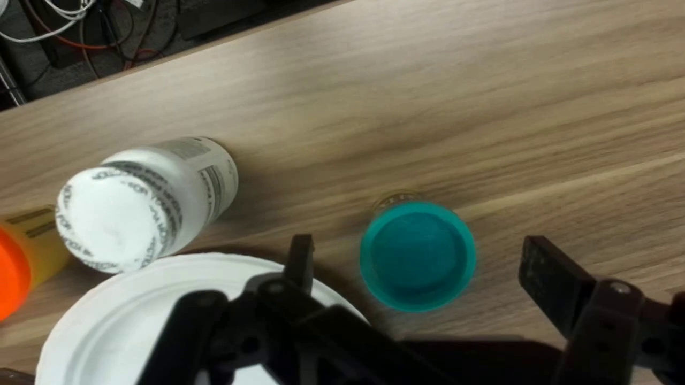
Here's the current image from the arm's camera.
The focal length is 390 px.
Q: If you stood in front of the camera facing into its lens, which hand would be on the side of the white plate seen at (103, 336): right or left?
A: right
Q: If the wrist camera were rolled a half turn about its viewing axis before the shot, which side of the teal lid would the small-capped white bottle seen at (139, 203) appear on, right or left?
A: right
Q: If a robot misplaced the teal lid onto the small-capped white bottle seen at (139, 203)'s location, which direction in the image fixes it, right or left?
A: right
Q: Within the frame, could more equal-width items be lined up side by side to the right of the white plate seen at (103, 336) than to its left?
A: yes
